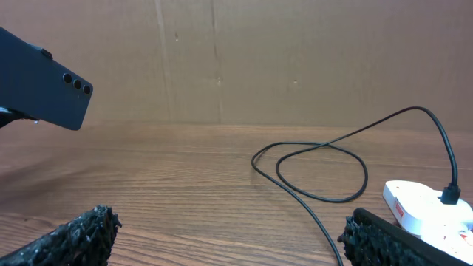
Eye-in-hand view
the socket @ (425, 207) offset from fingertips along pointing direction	15 cm.
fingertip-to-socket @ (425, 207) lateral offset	Right by 22 cm.
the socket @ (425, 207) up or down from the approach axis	Down.
